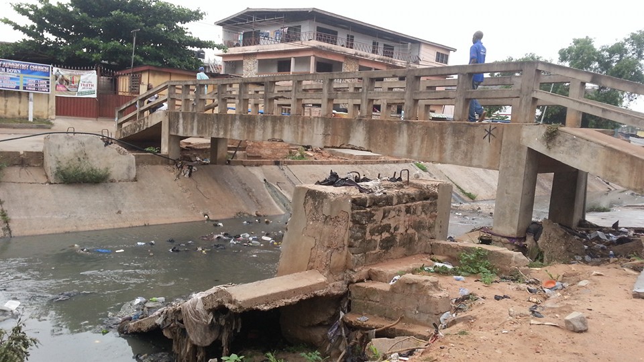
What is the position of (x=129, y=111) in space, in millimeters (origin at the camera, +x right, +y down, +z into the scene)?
(-8520, -3067, 22359)

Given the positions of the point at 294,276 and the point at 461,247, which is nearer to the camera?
the point at 294,276

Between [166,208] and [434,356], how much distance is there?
11.2 metres

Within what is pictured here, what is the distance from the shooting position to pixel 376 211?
5957 millimetres

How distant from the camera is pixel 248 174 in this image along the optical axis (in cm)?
1705

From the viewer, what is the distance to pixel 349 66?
3312cm

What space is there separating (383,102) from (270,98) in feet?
11.1

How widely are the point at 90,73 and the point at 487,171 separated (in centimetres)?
1937

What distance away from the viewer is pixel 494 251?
6.24 meters

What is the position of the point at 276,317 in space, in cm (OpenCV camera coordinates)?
(-54, 164, 609)

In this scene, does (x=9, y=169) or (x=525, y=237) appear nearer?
(x=525, y=237)

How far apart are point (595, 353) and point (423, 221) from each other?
11.2 feet

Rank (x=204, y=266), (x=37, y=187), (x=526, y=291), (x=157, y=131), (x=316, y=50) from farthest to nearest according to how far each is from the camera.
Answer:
(x=316, y=50) > (x=157, y=131) > (x=37, y=187) > (x=204, y=266) > (x=526, y=291)

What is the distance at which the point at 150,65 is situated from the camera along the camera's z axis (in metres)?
22.6

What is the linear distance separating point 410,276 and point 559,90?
23.5 metres

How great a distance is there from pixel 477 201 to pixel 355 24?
16662 millimetres

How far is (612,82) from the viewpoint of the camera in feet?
24.5

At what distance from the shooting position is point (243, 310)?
4.83 metres

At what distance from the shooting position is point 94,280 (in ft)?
28.3

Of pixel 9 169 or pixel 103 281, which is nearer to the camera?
pixel 103 281

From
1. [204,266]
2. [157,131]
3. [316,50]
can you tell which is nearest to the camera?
[204,266]

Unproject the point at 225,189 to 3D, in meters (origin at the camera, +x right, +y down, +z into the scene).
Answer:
(-3.00, 0.26, 15.67)

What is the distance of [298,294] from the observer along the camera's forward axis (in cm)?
516
